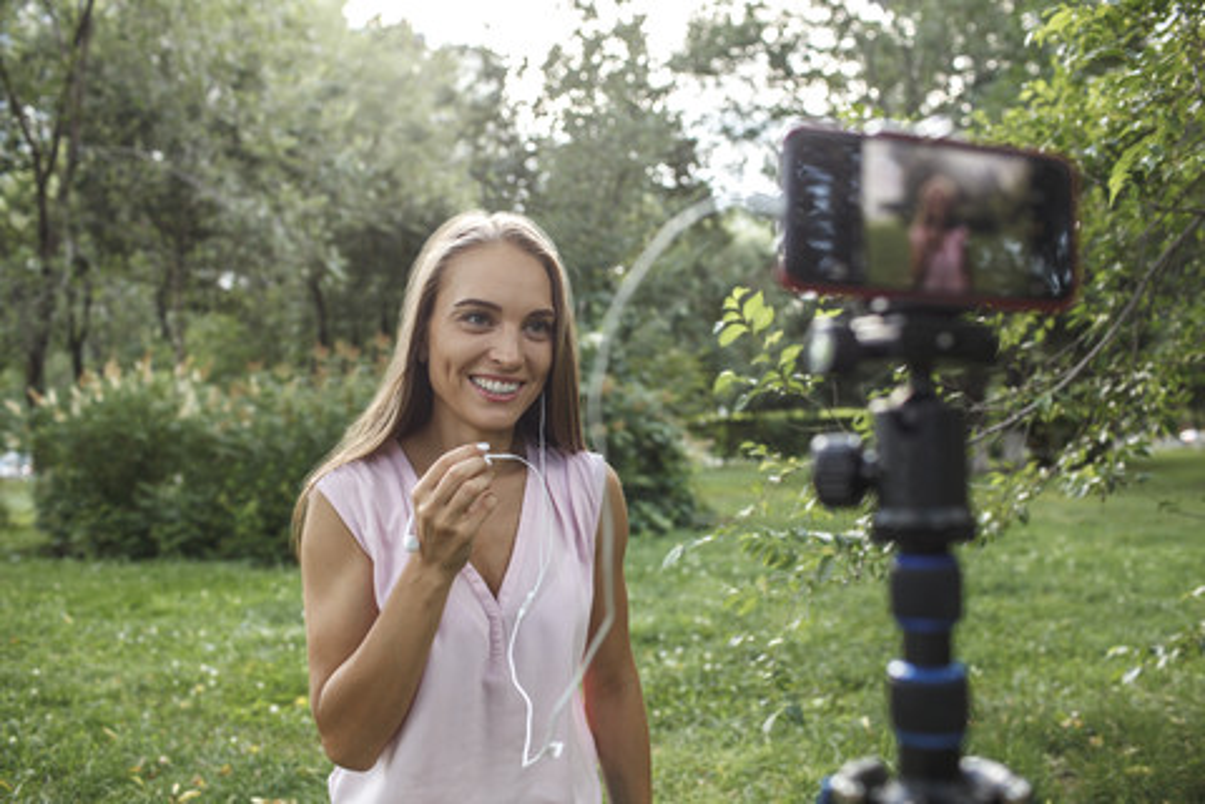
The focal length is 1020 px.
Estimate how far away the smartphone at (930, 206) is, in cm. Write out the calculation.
Opposite edges: (781, 212), (1078, 240)
Actual span parallel to the image plane ≈ 25.0 cm
Span in pixels = √((1078 - 781)² + (240 - 212)²) = 298 px
Distance from the camera = focal length · actual span / span in pixels = 1020 · 25.0 / 298 = 85.6 cm
